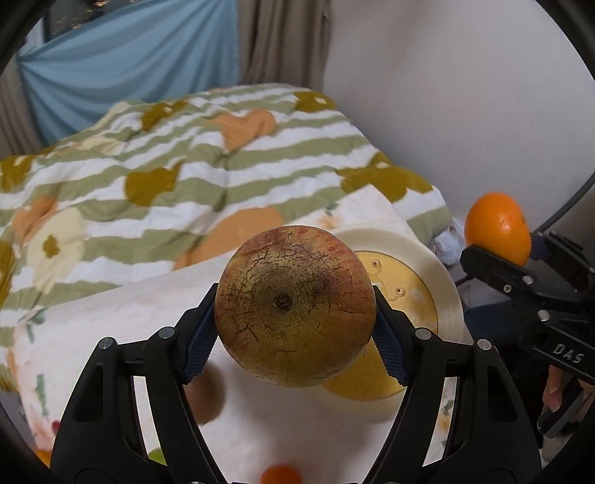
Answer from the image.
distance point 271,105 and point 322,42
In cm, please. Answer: Roughly 54.5cm.
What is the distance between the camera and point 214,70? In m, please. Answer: Its depth is about 1.014m.
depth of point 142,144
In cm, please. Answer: It's 64.8cm away.
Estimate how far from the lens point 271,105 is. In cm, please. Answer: I'd estimate 76.3cm.
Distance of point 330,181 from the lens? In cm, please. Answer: Roughly 50.8cm.
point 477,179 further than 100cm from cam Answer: no
